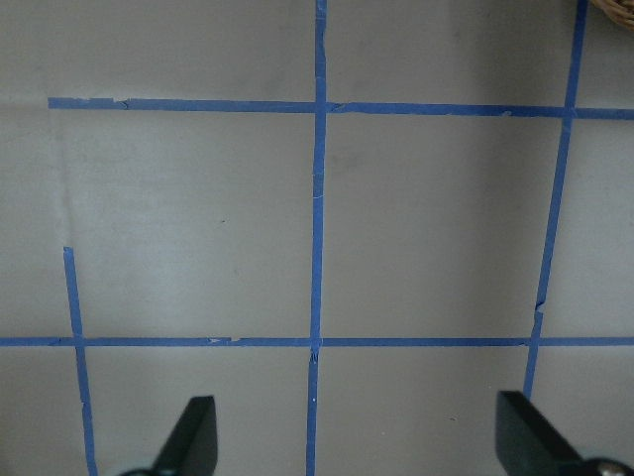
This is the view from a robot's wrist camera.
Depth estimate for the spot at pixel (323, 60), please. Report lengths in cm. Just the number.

41.5

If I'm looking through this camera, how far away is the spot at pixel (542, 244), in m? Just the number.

0.466

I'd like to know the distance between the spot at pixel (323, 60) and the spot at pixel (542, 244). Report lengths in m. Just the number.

0.283

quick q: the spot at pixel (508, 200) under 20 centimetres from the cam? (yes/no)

no

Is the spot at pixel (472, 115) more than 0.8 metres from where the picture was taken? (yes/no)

no

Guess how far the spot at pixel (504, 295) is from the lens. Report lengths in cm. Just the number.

47.8

